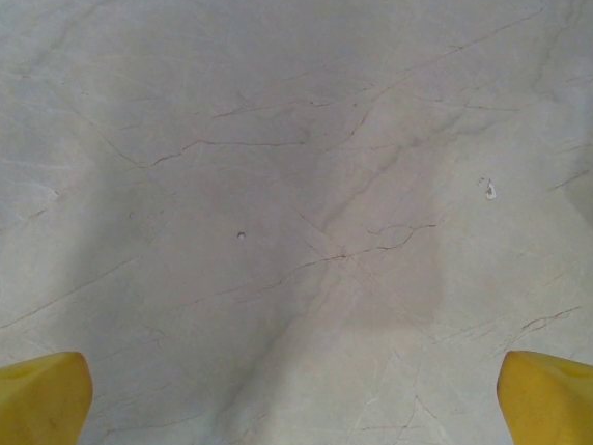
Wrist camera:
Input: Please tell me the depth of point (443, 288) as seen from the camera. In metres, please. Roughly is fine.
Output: about 0.21 m
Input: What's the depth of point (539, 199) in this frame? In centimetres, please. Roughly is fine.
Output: about 22 cm
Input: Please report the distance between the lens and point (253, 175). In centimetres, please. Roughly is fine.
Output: about 22 cm
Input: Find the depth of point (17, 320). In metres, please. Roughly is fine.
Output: about 0.20 m
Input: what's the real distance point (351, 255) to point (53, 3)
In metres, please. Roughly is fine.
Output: about 0.24 m
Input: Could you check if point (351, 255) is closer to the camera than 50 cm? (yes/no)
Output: yes
